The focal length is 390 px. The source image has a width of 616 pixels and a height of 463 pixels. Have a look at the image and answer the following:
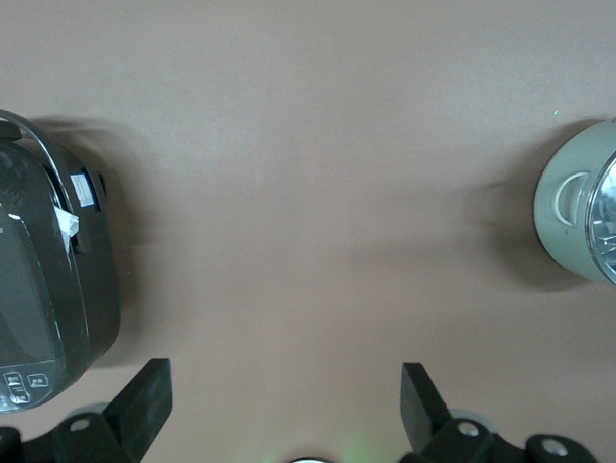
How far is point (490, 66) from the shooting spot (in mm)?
585

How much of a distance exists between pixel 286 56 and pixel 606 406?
0.820 metres

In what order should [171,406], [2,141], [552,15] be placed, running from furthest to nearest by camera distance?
1. [552,15]
2. [2,141]
3. [171,406]

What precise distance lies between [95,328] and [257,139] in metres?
0.354

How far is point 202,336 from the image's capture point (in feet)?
2.197

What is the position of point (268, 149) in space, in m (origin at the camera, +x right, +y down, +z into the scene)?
(-0.061, -0.126, 0.609)

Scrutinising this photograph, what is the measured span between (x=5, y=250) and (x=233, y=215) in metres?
0.295

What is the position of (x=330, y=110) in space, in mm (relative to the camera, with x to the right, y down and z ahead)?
(34, -184, 597)

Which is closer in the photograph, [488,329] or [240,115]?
[240,115]

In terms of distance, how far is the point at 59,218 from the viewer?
47.2cm

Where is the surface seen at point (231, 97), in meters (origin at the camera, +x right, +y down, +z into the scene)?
(-0.116, -0.203, 0.594)

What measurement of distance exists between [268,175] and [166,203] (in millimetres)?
169

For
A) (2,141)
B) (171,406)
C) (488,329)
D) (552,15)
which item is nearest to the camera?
(171,406)

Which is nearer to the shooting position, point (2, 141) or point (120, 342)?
point (2, 141)

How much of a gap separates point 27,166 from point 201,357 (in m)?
0.393

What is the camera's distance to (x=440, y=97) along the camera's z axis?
1.946ft

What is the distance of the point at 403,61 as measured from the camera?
1.914ft

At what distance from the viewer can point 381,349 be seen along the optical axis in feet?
2.210

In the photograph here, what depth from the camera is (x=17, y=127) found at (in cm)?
50.3

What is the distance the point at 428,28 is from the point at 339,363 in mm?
554

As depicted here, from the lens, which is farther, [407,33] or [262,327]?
[262,327]

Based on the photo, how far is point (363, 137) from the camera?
0.605m

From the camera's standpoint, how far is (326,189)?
62.0cm
